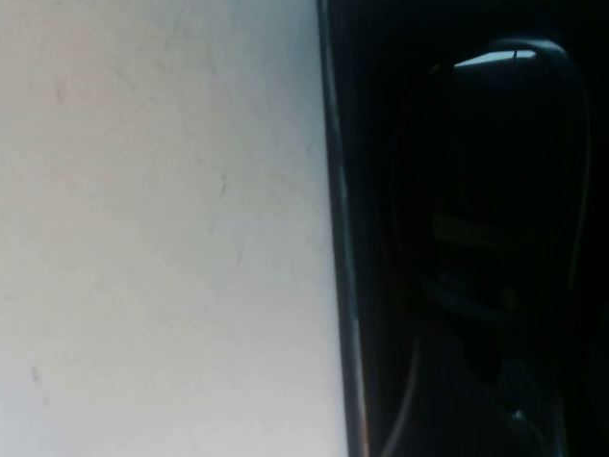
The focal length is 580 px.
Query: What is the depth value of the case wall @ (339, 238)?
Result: ~15.7 centimetres
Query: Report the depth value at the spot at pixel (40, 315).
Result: ~16.4 centimetres
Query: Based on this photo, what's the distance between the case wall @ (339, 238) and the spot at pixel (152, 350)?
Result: ~6.2 centimetres
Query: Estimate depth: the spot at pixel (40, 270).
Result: ~16.3 centimetres
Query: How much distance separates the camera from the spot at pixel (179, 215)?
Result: ~16.0 centimetres
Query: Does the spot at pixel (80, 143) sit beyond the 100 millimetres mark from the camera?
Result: yep
